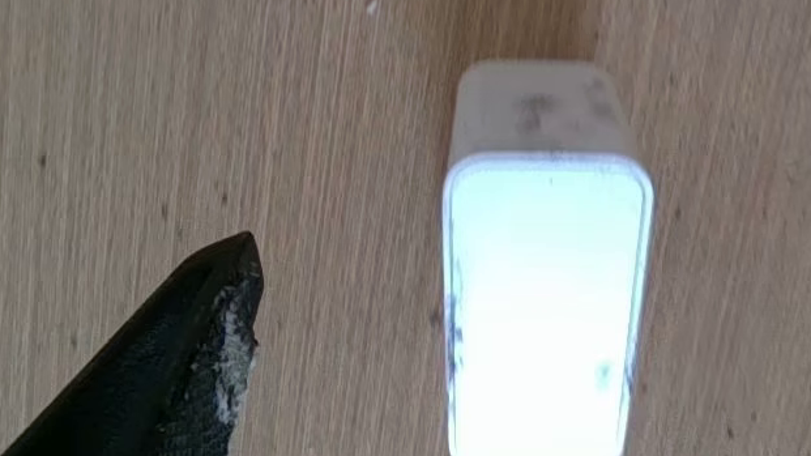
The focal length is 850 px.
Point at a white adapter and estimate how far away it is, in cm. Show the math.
Location: (547, 195)
Edges: (444, 271), (645, 271)
Apparent span = 645 - 444 = 201 px
Physical span ≈ 2.8 cm
Distance = focal length * physical span / apparent span = 850 * 2.8 / 201 = 11.8 cm
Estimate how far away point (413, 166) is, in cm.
17.4
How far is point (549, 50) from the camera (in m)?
0.169
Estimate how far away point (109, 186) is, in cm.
17.3
